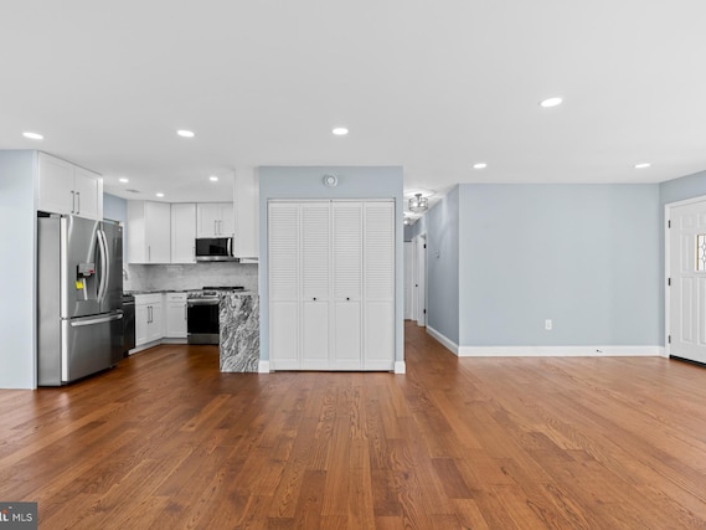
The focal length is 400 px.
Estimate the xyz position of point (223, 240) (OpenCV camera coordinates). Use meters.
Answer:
(-2.19, -0.42, 6.78)

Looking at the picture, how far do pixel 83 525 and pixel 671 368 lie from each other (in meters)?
5.99

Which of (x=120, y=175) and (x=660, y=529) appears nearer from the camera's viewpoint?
(x=660, y=529)

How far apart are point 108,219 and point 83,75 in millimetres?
4396

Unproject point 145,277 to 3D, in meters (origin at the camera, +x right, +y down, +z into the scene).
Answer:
(-3.71, 0.22, 7.15)

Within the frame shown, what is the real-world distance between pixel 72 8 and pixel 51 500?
246cm

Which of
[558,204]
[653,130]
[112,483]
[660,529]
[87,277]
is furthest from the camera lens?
[558,204]

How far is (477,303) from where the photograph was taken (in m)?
5.63

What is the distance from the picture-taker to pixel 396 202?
472 centimetres

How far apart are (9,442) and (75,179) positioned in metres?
2.95

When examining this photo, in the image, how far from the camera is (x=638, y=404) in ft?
11.9

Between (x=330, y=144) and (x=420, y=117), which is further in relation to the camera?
(x=330, y=144)

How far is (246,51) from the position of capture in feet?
7.43

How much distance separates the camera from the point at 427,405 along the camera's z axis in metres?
3.61

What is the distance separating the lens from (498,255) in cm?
566

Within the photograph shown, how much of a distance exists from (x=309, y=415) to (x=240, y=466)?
0.95 meters

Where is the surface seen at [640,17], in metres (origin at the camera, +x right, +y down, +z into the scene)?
(1.41, -1.21, 1.98)

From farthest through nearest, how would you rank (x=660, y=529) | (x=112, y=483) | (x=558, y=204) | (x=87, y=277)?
(x=558, y=204) > (x=87, y=277) > (x=112, y=483) > (x=660, y=529)

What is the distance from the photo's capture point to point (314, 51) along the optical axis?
7.45 feet

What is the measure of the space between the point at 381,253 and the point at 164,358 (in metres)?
3.46

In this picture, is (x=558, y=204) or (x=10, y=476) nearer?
(x=10, y=476)

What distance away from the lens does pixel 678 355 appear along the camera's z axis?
540 centimetres

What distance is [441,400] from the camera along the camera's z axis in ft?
12.3
